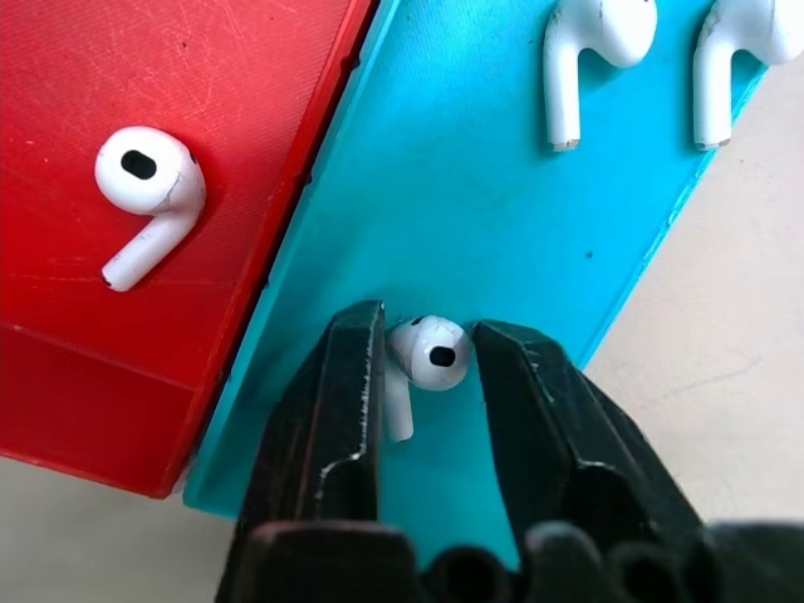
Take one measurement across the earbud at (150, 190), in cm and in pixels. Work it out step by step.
Physical size ≈ 2.4 cm
Edges: (146, 127), (156, 263)
Apparent size = √((156 − 146)² + (263 − 127)²) = 136 px
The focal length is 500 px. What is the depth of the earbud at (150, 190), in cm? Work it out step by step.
Distance from the camera = focal length × physical size ÷ apparent size = 500 × 2.4 ÷ 136 = 8.8 cm
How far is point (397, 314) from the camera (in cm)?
10.3
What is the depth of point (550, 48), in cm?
8.8
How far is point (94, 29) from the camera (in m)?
0.084
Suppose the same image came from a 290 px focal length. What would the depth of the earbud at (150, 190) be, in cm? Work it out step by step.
Distance from the camera = focal length × physical size ÷ apparent size = 290 × 2.4 ÷ 136 = 5.1 cm
